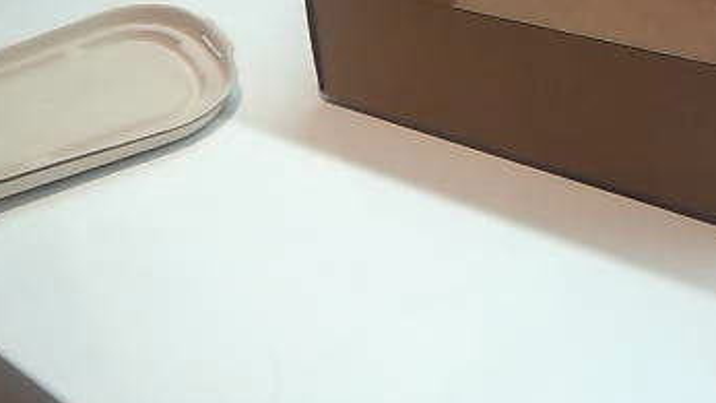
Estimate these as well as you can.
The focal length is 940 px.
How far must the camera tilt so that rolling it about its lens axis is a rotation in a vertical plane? Roughly 38 degrees.
